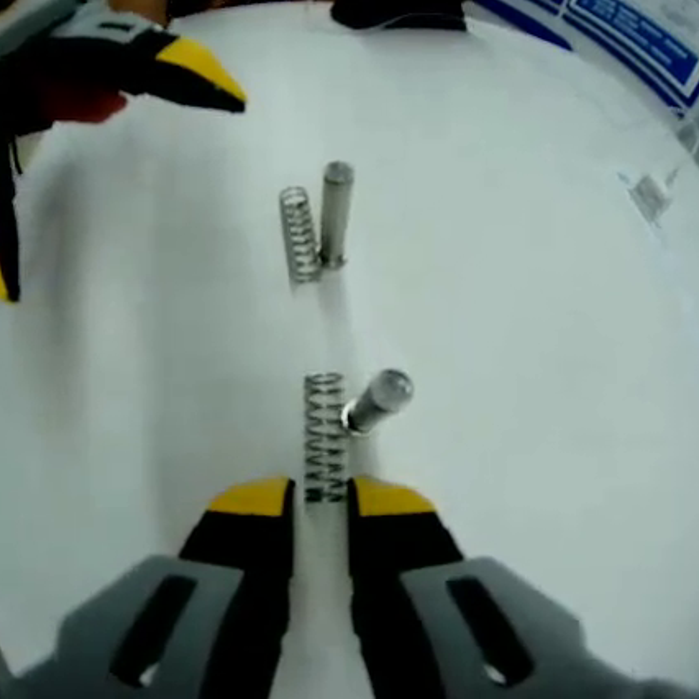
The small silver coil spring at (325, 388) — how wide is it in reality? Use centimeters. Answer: approx. 1.6 centimeters
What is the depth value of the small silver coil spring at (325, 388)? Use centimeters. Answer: approx. 14.3 centimeters
